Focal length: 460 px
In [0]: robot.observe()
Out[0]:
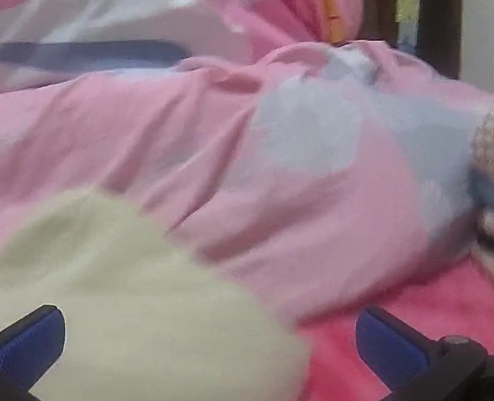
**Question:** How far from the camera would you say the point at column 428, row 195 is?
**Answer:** It's roughly 362 millimeters from the lens.

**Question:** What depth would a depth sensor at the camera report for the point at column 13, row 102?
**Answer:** Close to 417 millimeters.

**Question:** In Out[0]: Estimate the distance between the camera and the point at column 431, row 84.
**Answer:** 545 millimeters.

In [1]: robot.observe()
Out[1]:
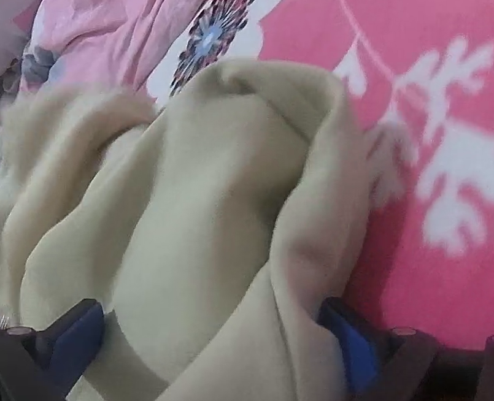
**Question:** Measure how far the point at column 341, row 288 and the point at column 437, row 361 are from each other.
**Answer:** About 54 millimeters apart.

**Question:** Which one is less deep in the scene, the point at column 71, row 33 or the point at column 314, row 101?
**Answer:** It looks like the point at column 314, row 101 is nearer.

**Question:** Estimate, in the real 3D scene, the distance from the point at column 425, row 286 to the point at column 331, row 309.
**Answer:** Roughly 32 millimeters in a straight line.

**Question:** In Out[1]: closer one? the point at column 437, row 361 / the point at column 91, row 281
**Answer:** the point at column 437, row 361

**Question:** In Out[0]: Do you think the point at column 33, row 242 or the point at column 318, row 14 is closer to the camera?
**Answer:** The point at column 33, row 242 is the nearer one.

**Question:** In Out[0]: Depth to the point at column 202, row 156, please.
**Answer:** Close to 360 millimeters.

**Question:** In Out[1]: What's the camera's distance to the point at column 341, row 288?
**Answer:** Somewhere near 138 millimeters.

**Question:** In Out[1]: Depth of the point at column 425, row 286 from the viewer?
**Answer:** The depth is 127 millimeters.

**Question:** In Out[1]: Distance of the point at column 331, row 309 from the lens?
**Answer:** Its depth is about 119 millimeters.

